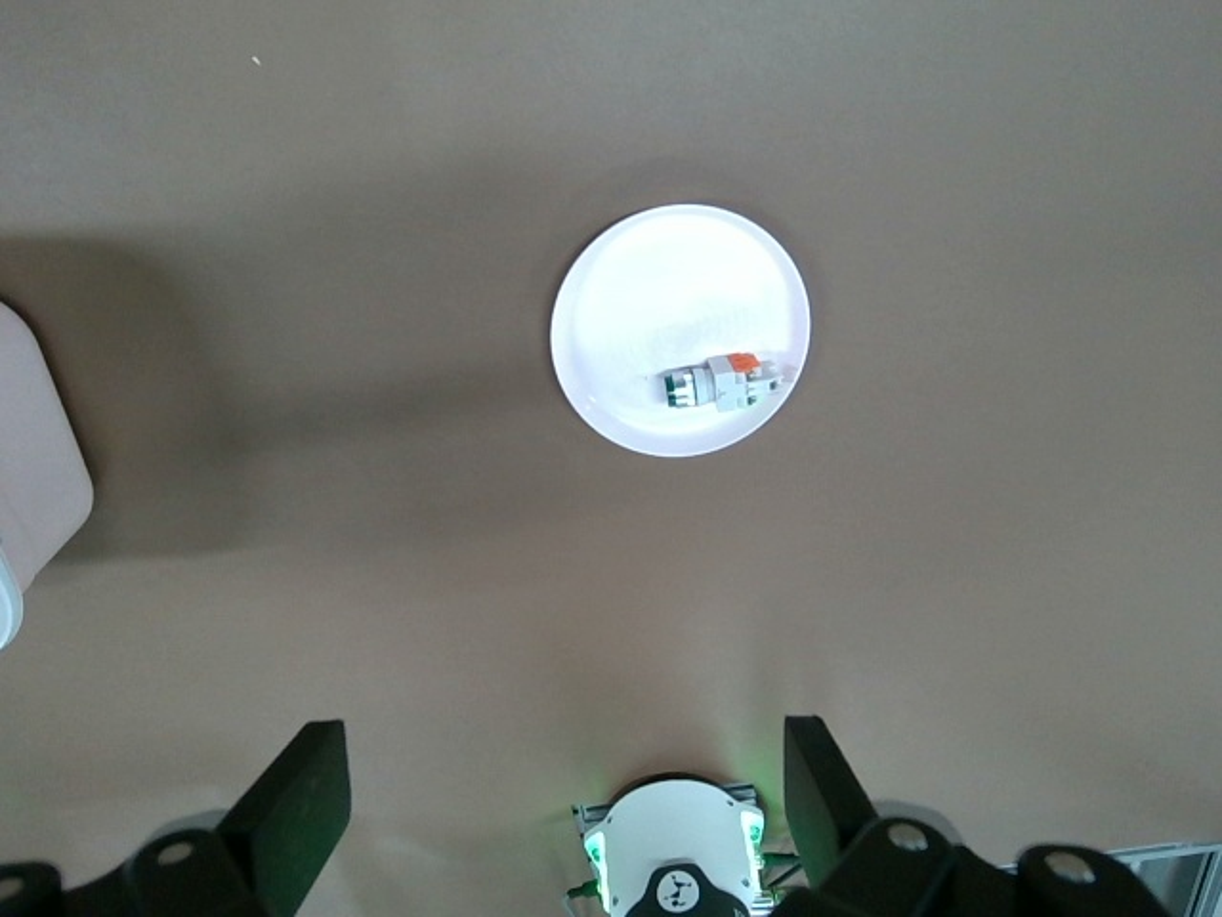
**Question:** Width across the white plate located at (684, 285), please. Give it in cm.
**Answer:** 18.5 centimetres

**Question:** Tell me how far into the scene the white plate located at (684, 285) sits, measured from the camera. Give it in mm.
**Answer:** 523 millimetres

